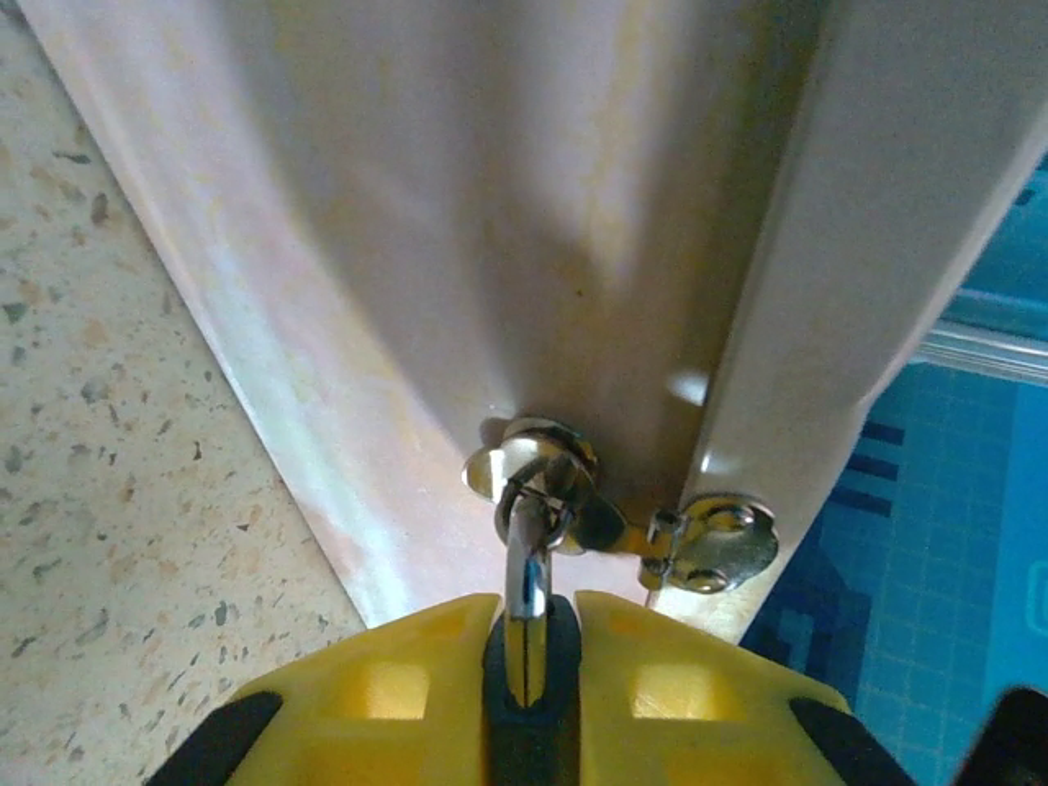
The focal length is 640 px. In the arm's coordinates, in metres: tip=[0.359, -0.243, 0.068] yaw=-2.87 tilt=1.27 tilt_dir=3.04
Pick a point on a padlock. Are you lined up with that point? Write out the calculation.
Padlock: at (524, 567)
Going straight down, the gripper lands at: (214, 519)
Error right in the picture ~ -0.003 m
Error up in the picture ~ 0.026 m (measured in the arm's xy plane; from this camera angle, the point appears below the landing spot)
Picture right, in the arm's axes = (cos(yaw), sin(yaw)) = (cos(-2.87), sin(-2.87)) = (-0.963, -0.268)
Picture up, in the arm's axes = (-sin(yaw), cos(yaw)) = (0.268, -0.963)
Move = error right * picture right + error up * picture up = -0.003 * (-0.963, -0.268) + 0.026 * (0.268, -0.963) = (0.010, -0.024) m
Target = tip + move = (0.359, -0.243) + (0.010, -0.024) = (0.369, -0.267) m
Distance to move = sqrt(0.010**2 + (-0.024)**2) = 0.026 m
Lined up (within 0.02 m)? 0.026 >= 0.02, so no
